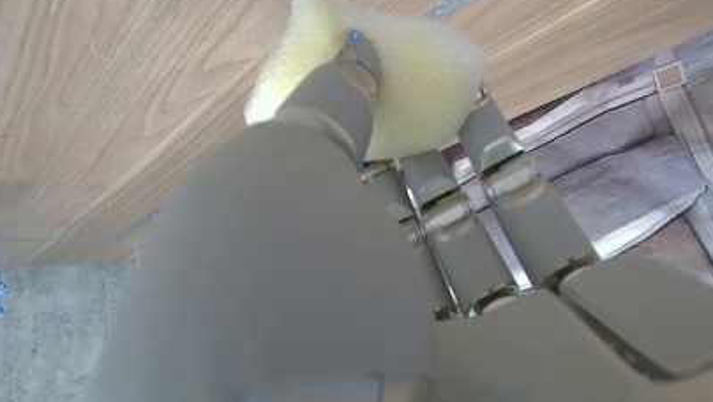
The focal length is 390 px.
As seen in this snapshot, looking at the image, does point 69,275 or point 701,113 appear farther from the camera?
point 69,275

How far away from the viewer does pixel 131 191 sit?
1.814 ft

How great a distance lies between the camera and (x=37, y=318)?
865mm

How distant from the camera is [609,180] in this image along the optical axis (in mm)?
460

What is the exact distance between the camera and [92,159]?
0.451m

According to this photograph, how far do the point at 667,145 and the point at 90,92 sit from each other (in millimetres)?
546

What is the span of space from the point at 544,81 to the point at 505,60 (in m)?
0.089

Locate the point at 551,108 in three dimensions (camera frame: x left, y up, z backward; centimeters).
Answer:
(-26.0, 11.2, -50.0)

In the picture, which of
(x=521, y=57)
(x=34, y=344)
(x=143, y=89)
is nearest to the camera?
(x=143, y=89)

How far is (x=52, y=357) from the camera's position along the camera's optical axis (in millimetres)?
859

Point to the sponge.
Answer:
[397,74]

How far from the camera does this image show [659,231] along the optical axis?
418 mm

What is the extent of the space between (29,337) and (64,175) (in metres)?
0.567

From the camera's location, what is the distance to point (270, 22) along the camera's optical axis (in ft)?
0.948

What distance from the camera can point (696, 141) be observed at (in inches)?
14.70

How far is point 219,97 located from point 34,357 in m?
0.787

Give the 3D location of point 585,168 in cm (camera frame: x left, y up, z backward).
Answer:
(-29.9, 3.9, -48.1)

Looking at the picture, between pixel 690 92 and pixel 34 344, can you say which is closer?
pixel 690 92
